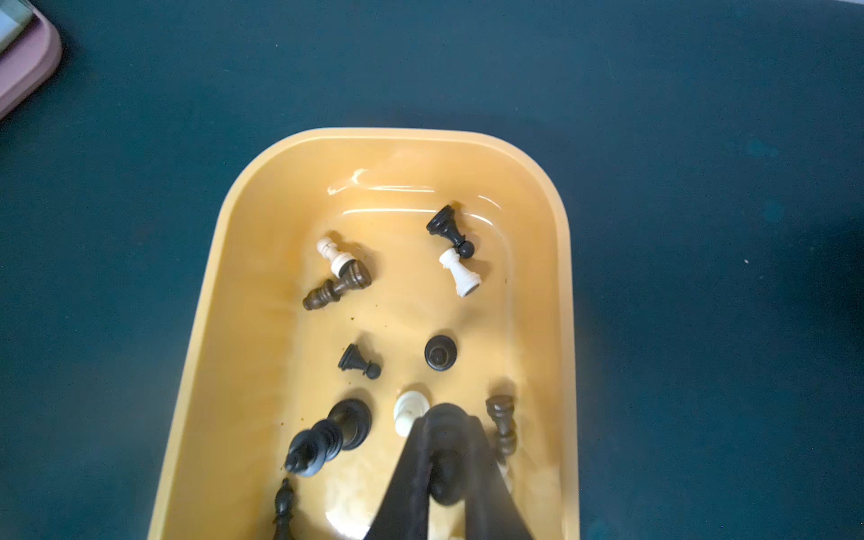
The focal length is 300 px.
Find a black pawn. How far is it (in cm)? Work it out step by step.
Position in the image: (442, 226)
Opposite edges: (435, 215), (473, 253)
Apparent size = √((473 - 435)² + (253 - 215)²) = 54 px
True size ≈ 3.4 cm
Distance from the camera = focal length × true size / apparent size = 300 × 3.4 / 54 = 18.9 cm
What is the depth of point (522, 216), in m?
0.174
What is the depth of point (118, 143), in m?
0.245
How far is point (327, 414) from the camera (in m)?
0.188
